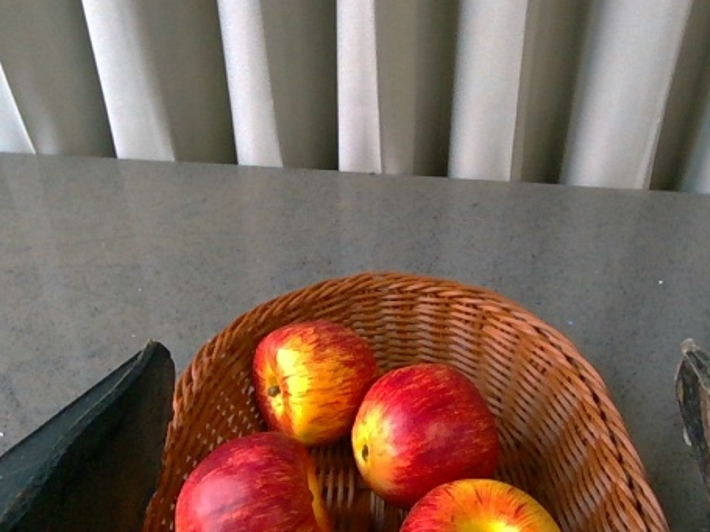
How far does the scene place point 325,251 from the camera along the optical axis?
1.884 feet

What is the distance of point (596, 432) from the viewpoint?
0.31m

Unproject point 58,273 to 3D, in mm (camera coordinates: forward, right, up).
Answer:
(558, -265, -7)

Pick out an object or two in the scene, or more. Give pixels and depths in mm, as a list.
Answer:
- pleated pale curtain (364, 10): 580 mm

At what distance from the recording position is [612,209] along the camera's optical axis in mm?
638

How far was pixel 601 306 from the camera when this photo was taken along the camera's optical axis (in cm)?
50.6

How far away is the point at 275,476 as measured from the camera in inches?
10.38

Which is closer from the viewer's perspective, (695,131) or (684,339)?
(684,339)

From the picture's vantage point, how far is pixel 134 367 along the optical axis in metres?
0.09

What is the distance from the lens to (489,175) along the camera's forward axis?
0.69 m

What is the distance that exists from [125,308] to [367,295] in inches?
8.68

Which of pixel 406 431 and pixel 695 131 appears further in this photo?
pixel 695 131

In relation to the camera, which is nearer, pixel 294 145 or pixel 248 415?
pixel 248 415

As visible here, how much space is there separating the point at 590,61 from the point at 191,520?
560 mm

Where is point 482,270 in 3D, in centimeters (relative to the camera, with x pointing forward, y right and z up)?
(54.8, 11.3, -0.4)

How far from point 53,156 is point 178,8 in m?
0.25

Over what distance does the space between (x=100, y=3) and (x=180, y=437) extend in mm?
498

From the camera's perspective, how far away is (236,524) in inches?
9.94
